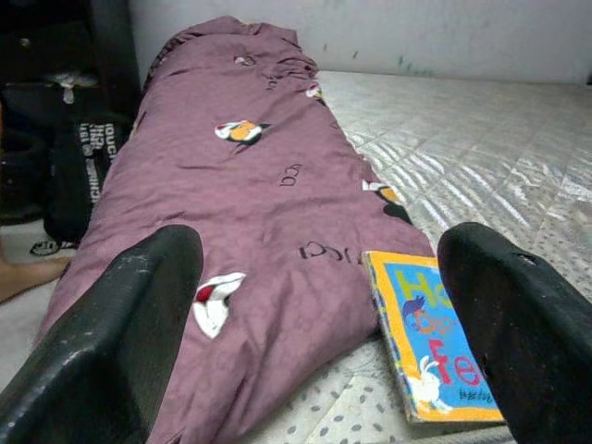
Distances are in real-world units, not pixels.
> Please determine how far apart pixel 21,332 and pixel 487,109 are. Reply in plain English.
~1.35 metres
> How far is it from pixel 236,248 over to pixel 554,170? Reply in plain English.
Roughly 0.71 metres in a straight line.
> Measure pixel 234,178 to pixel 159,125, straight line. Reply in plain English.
Somewhere around 0.28 metres.
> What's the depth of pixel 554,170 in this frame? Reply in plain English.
Around 0.78 metres.
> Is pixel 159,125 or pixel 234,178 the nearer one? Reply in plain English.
Pixel 234,178 sits closer.
